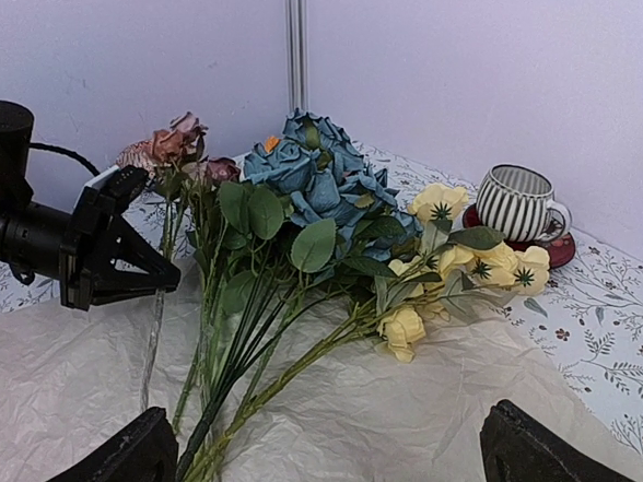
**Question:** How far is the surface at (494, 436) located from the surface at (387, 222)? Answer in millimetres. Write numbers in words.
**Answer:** Two hundred seventy-two millimetres.

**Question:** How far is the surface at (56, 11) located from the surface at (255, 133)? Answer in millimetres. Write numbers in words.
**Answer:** Four hundred seventy-five millimetres.

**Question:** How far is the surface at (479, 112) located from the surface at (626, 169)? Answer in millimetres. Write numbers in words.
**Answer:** Two hundred forty millimetres.

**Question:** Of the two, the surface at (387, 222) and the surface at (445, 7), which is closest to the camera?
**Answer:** The surface at (387, 222).

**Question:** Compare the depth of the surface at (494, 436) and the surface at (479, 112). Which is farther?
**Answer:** The surface at (479, 112).

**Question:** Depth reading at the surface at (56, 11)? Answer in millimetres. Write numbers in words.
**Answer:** Three hundred ninety-six millimetres.

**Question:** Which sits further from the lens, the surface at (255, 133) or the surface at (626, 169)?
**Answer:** The surface at (255, 133).

